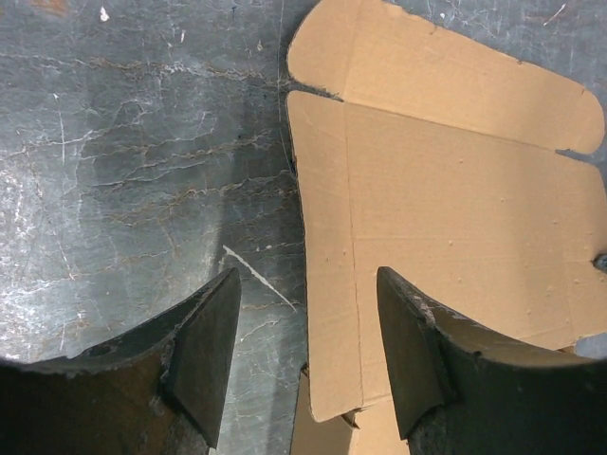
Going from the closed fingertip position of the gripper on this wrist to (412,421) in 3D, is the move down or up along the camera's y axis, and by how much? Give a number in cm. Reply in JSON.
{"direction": "down", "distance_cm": 3.2}

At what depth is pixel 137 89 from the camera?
17.1 centimetres

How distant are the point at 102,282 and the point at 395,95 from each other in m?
0.20

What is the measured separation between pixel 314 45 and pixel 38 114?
0.14 m

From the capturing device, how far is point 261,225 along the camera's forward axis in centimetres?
21.8

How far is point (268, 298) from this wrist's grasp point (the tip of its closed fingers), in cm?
8.8

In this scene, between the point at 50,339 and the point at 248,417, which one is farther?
the point at 248,417

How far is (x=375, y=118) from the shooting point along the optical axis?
0.779 feet

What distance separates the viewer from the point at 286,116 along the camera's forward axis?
0.21 meters

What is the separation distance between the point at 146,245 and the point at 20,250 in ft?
0.17

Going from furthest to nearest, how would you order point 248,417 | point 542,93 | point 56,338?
1. point 542,93
2. point 248,417
3. point 56,338

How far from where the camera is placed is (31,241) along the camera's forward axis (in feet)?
0.54

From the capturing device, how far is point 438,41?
249 millimetres

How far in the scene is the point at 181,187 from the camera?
190 millimetres

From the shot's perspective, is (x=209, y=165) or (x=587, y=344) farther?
(x=587, y=344)

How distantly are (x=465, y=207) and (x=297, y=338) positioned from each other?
0.499 ft

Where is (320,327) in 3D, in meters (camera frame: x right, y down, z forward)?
(0.005, 0.052, 0.190)

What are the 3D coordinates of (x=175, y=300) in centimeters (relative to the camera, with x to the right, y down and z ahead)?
(-7.3, 4.1, 20.2)

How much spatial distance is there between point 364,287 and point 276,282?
5.6cm

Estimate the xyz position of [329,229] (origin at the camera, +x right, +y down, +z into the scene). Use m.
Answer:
(0.011, 0.002, 0.204)

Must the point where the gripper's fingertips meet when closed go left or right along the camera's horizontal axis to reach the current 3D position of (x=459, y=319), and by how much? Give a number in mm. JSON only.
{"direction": "right", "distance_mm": 40}

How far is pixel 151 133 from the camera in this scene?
7.00 inches

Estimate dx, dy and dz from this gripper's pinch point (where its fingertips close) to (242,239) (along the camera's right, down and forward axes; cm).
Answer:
(-3.6, -1.2, 6.4)

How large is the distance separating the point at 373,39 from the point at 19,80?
181 mm

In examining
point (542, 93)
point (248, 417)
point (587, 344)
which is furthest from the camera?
point (587, 344)

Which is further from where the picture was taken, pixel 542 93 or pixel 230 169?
pixel 542 93

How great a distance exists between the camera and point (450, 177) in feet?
0.87
